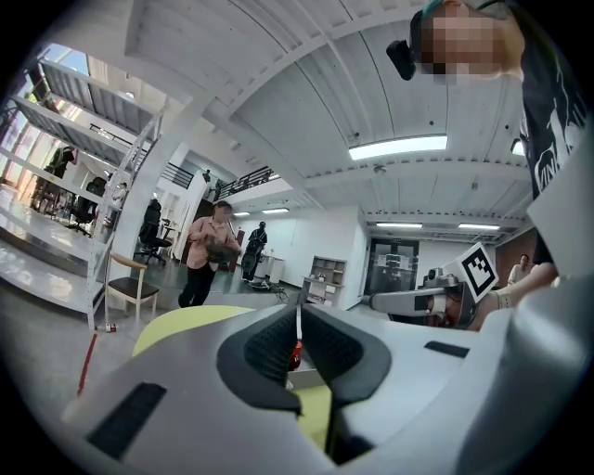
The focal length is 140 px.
The point at (359,237): less than 30 feet from camera? Answer yes or no.
Yes.
what depth is the point at (267,117) at
Answer in feet. A rough figure will do.
5
Estimate how far from the lens the point at (326,291) is. Answer in feet. A rough figure will do.
10
How much distance separates the camera from the point at (399,147) (feet)? A rough figure will do.
4
Less than 30 feet from the camera: is that where the point at (394,256) is? Answer yes or no.
Yes.
From the point at (399,147), how far is the point at (373,243) (feet)? A rough figure will do.
15
How much distance lies between the point at (359,237) and the point at (326,291), point to point (feet)? A rough figure will do.
6
Depth to the point at (373,243), please. Answer in feet. A rough figure will do.
17
